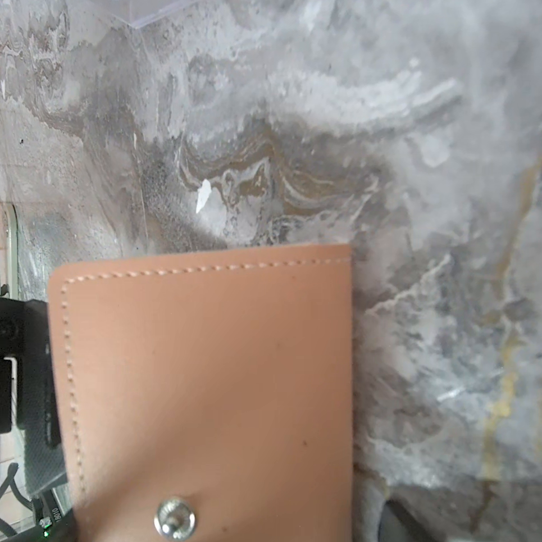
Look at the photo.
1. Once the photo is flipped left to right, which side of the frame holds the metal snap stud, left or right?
Right
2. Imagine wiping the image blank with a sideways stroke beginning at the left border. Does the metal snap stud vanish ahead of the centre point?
Yes
